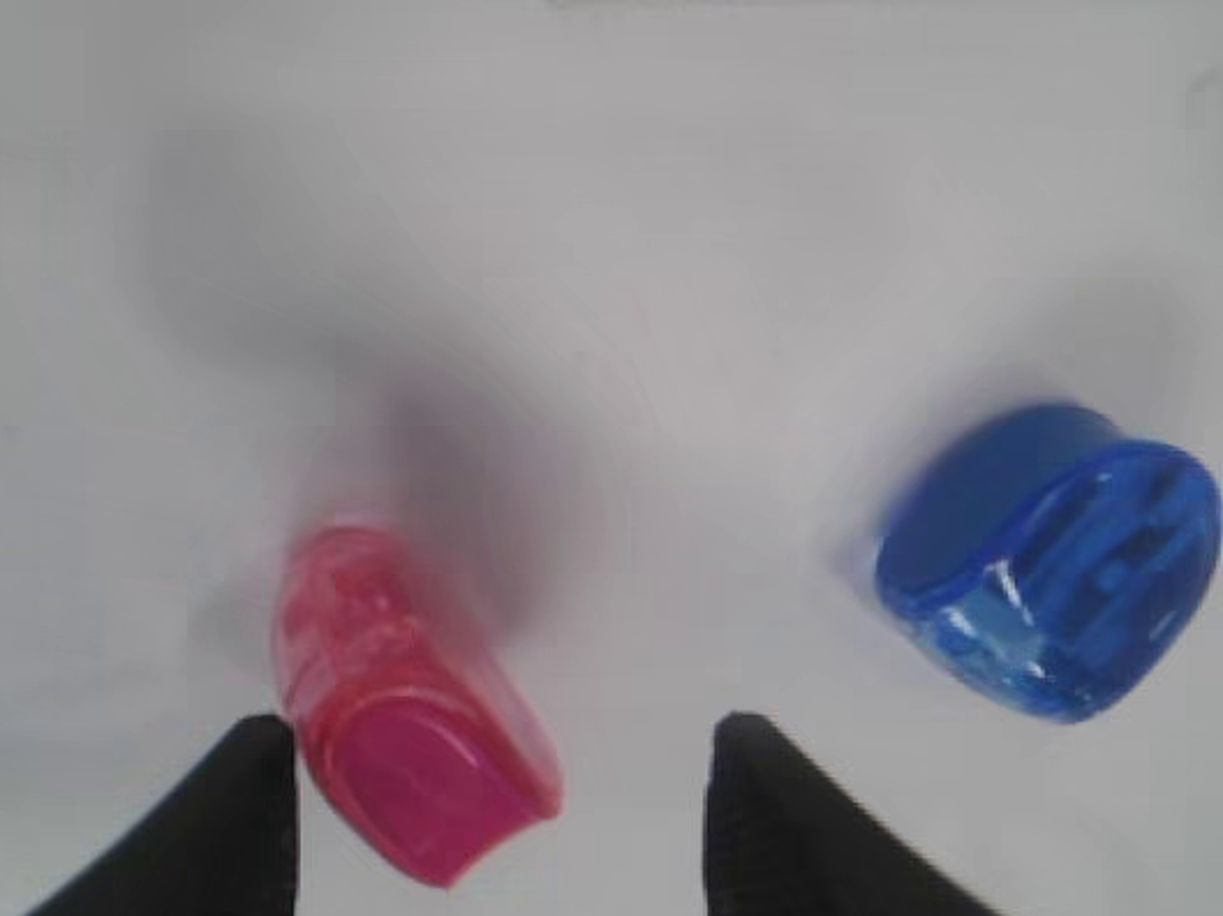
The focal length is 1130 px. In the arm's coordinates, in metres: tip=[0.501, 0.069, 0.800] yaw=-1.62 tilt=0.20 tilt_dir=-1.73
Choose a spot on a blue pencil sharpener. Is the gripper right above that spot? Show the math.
Blue pencil sharpener: at (1053, 563)
Where the gripper would land: (507, 798)
Error right in the image ≈ 0.075 m
Error up in the image ≈ 0.013 m
Image right, in the arm's axes = (cos(yaw), sin(yaw)) = (cos(-1.62), sin(-1.62)) = (-0.049, -0.999)
Image up, in the arm's axes = (-sin(yaw), cos(yaw)) = (0.999, -0.049)
Move = error right × image right + error up × image up = 0.075 × (-0.049, -0.999) + 0.013 × (0.999, -0.049) = (0.009, -0.076) m
Goal = tip + move = (0.501, 0.069) + (0.009, -0.076) = (0.510, -0.007) m
Distance to move = √(0.009² + (-0.076)²) = 0.077 m
Lined up (within 0.02 m)? 0.077 ≥ 0.02, so no
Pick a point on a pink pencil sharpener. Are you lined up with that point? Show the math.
Pink pencil sharpener: at (403, 741)
Where the gripper would land: (507, 798)
Error right in the image ≈ -0.010 m
Error up in the image ≈ 0.009 m
Image right, in the arm's axes = (cos(yaw), sin(yaw)) = (cos(-1.62), sin(-1.62)) = (-0.049, -0.999)
Image up, in the arm's axes = (-sin(yaw), cos(yaw)) = (0.999, -0.049)
Move = error right × image right + error up × image up = -0.010 × (-0.049, -0.999) + 0.009 × (0.999, -0.049) = (0.009, 0.010) m
Goal = tip + move = (0.501, 0.069) + (0.009, 0.010) = (0.510, 0.079) m
Distance to move = √(0.009² + 0.010²) = 0.013 m
Lined up (within 0.02 m)? 0.013 < 0.02, so yes
